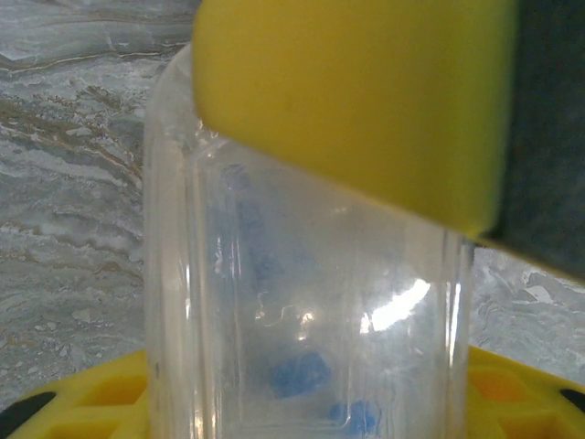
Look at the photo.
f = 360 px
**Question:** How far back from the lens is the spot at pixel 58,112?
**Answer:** About 27.2 centimetres.

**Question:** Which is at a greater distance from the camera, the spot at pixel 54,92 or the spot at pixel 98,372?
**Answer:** The spot at pixel 54,92.

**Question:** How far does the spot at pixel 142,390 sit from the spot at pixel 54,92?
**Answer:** About 29.7 centimetres.

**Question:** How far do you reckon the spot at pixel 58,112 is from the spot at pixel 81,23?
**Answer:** About 11.2 centimetres.

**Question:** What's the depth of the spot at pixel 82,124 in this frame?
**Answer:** About 27.5 centimetres.

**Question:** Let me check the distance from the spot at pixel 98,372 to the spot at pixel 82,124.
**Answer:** About 26.3 centimetres.

